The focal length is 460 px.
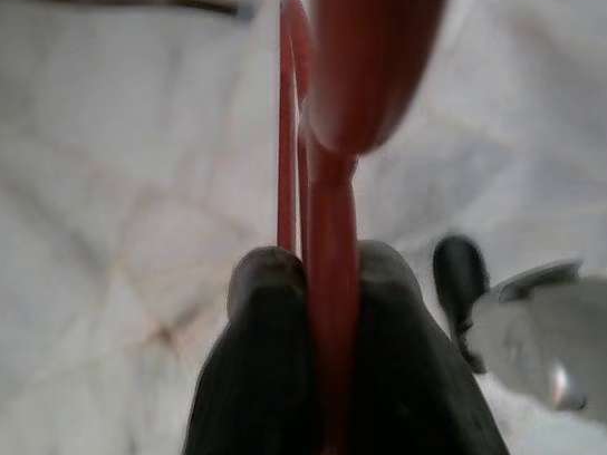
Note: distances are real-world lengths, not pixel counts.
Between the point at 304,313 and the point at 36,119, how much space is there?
91.6 centimetres

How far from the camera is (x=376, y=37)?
7.4 cm

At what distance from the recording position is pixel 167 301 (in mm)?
721

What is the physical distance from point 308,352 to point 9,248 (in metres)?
0.929

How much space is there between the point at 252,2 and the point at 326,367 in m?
0.700

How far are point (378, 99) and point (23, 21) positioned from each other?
38.07 inches

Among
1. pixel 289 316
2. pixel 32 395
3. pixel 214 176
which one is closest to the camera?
pixel 289 316

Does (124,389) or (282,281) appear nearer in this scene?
(282,281)

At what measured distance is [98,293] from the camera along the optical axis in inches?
30.05

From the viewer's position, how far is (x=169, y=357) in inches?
28.78

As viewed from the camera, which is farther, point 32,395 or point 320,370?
point 32,395

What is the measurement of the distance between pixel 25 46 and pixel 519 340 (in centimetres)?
92.3

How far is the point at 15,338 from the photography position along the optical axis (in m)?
0.822

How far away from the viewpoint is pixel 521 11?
611 millimetres

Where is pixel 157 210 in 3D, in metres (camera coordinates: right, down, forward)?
(-0.232, -0.028, 0.724)

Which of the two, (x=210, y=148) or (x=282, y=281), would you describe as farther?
(x=210, y=148)

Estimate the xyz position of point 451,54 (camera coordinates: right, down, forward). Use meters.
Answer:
(0.201, -0.236, 0.626)

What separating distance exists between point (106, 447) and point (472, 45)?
0.875 metres

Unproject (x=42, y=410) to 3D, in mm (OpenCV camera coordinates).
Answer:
(-478, 337, 820)

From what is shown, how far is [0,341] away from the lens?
830 millimetres

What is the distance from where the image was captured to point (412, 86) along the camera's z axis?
3.63 inches

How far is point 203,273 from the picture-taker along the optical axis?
27.58 inches

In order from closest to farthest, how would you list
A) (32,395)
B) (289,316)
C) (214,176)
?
(289,316), (214,176), (32,395)
